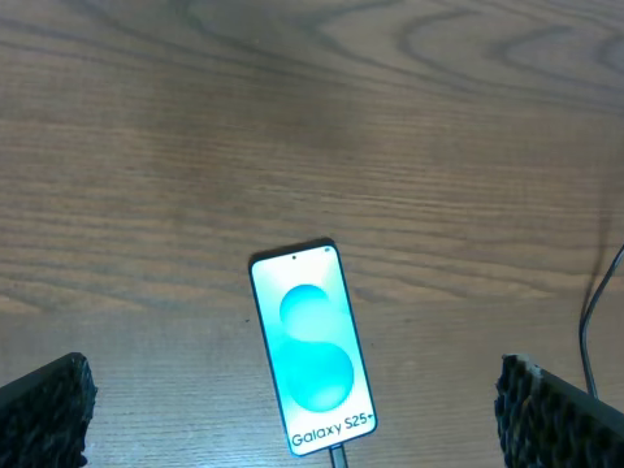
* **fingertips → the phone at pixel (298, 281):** 24.4 centimetres
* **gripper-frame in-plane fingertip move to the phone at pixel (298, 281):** left 0.4 centimetres, then down 11.1 centimetres
